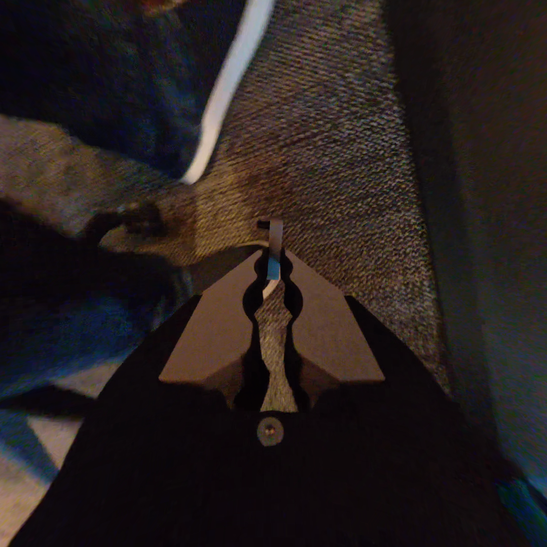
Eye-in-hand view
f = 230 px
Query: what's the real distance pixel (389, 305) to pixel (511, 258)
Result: 6.3 inches
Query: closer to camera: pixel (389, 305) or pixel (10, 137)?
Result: pixel (389, 305)
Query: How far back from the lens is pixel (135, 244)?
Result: 17.9 inches
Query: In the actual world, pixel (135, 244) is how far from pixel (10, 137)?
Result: 14.9 inches
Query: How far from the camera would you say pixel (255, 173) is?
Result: 14.8 inches
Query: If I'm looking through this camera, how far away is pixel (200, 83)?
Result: 11.2 inches
